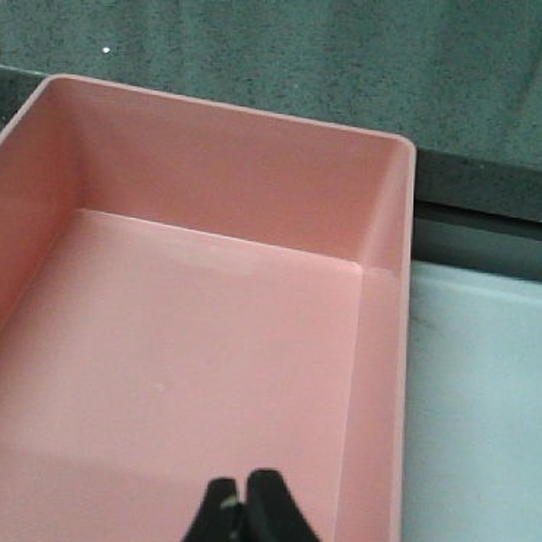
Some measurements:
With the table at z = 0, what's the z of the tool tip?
approx. 23.1 cm

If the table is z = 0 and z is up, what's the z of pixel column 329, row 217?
approx. 3.6 cm

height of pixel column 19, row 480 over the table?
approx. 0.0 cm

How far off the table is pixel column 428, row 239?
approx. 1.8 cm

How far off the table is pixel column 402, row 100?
approx. 9.4 cm

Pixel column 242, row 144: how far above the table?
approx. 7.9 cm

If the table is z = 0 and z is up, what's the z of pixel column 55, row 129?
approx. 7.2 cm

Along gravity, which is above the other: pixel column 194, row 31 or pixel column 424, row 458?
pixel column 194, row 31

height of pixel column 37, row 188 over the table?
approx. 5.1 cm

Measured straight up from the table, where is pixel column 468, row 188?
approx. 7.3 cm

